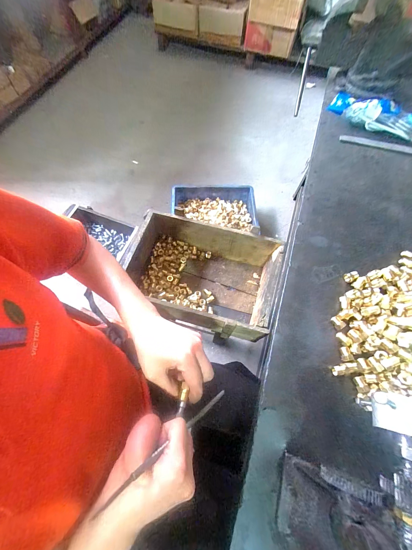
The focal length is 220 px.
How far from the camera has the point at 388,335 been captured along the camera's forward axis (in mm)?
357

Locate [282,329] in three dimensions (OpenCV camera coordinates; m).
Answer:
(0.139, 0.098, 0.403)

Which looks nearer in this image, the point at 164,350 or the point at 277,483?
the point at 164,350

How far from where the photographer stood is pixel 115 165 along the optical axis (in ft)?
5.18

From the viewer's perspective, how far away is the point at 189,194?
117.4 centimetres

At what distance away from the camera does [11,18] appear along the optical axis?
4.428 feet

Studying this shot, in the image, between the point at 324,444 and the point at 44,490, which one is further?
the point at 324,444

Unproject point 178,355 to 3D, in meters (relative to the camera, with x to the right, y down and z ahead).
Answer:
(-0.031, 0.091, 0.252)

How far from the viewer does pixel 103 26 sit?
1.82 metres

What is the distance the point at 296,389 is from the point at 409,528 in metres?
0.19

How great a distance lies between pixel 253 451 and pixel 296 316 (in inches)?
8.85

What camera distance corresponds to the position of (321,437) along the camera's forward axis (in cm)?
33.1

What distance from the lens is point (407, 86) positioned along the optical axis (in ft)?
2.23

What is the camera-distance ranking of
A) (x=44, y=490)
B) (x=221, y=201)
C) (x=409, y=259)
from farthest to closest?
1. (x=221, y=201)
2. (x=409, y=259)
3. (x=44, y=490)

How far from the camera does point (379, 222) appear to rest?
50.6cm

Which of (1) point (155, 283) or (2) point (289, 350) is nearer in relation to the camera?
(2) point (289, 350)

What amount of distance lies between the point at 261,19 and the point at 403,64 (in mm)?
1575

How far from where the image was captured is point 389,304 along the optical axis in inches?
15.36

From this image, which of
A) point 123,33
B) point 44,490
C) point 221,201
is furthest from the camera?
point 123,33

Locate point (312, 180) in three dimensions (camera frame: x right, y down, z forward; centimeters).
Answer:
(26.1, -23.2, 54.7)

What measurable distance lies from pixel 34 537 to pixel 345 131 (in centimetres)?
89.5

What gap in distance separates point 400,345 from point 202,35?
266.6 cm

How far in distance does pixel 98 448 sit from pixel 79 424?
0.05 metres
